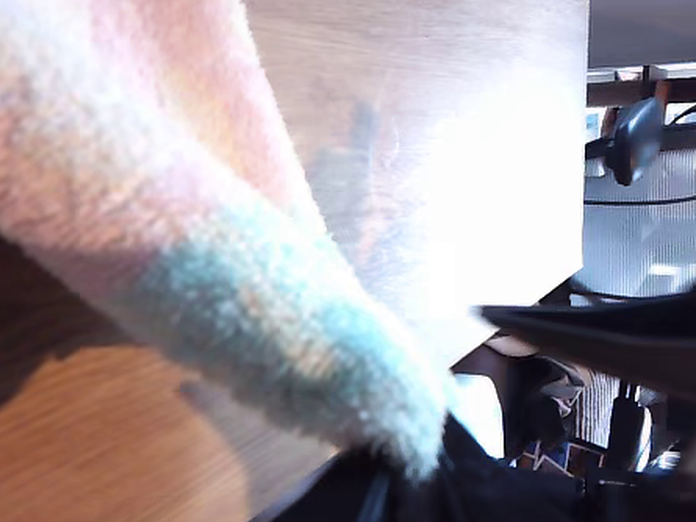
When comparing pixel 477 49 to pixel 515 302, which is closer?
pixel 477 49

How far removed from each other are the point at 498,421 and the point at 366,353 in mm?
393

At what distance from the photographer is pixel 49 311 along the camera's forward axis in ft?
0.589

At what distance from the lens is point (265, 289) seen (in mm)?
105

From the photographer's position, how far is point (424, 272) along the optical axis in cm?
36.5

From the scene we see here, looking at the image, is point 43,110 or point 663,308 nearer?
point 43,110

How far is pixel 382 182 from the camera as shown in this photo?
0.321 m

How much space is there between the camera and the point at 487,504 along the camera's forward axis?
0.300ft

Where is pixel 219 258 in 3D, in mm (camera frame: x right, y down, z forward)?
(-19, 0, 104)

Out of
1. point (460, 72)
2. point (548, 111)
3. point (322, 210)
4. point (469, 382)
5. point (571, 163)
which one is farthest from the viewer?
point (571, 163)

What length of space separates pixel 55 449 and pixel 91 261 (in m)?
0.102

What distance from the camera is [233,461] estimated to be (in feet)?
0.797

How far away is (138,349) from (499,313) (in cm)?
10.4

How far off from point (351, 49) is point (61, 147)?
0.211 metres

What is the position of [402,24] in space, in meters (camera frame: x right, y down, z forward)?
(0.025, -0.109, 0.329)

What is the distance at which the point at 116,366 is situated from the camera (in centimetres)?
19.8

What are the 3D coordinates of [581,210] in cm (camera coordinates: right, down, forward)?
(21.7, -4.7, 64.8)

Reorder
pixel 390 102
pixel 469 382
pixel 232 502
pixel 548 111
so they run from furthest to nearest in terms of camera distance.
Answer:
pixel 548 111
pixel 469 382
pixel 390 102
pixel 232 502

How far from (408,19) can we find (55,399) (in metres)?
0.234

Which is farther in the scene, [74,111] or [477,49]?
[477,49]

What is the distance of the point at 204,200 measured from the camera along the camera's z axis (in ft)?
0.348

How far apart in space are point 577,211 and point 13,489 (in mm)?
555

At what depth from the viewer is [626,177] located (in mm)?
951
